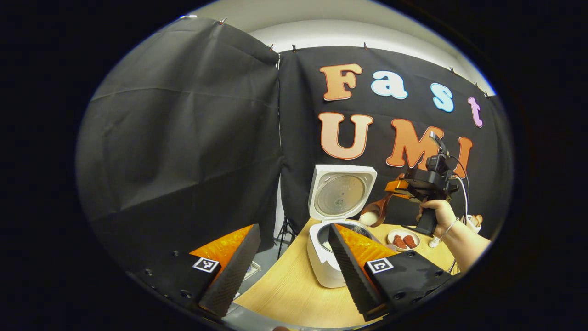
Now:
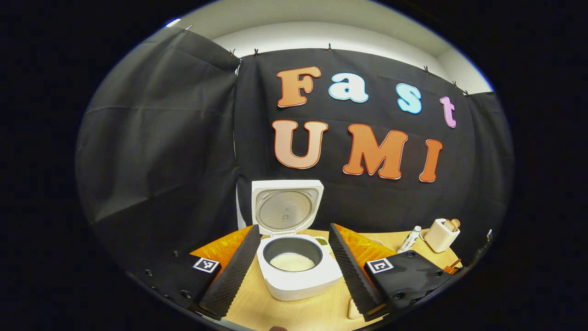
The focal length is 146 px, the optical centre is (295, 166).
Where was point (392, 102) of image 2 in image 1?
[429, 100]
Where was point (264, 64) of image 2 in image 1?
[305, 59]
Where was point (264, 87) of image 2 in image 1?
[308, 81]
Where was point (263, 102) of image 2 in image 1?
[307, 95]
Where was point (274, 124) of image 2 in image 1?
[321, 116]
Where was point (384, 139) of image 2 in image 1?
[423, 135]
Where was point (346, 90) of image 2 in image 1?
[387, 87]
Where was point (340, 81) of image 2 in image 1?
[381, 78]
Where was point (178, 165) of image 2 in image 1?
[229, 151]
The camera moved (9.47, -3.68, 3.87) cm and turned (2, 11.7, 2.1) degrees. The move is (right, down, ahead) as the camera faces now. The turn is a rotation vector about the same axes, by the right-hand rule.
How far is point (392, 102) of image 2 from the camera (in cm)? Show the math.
Same point in image 1: (429, 100)
Lens distortion: too large to triangulate
Depth ≈ 61.9 cm
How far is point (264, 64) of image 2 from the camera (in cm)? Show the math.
Same point in image 1: (305, 59)
Lens distortion: too large to triangulate
Depth ≈ 78.0 cm
